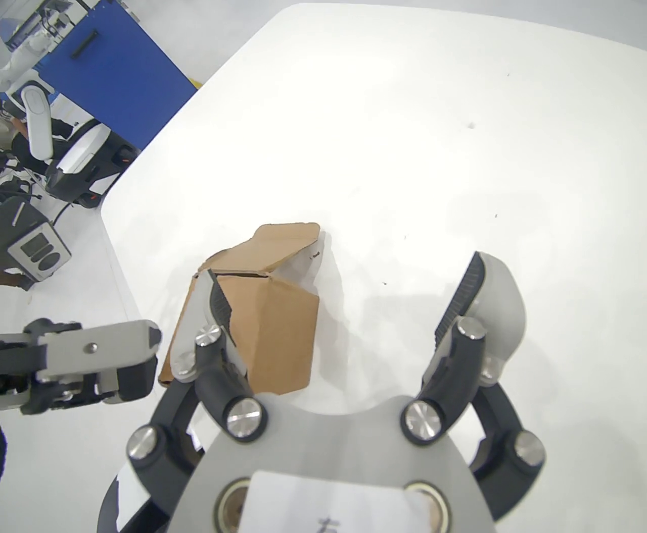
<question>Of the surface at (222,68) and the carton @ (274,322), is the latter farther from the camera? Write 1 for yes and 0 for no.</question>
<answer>0</answer>
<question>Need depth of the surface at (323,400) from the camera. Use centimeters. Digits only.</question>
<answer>19.8</answer>
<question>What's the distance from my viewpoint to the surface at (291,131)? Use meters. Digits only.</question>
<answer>0.331</answer>
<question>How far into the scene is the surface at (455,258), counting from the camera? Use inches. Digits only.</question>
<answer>8.0</answer>
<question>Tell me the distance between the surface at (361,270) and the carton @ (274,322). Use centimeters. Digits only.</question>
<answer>9.5</answer>
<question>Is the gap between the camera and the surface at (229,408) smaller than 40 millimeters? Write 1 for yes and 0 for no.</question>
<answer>0</answer>
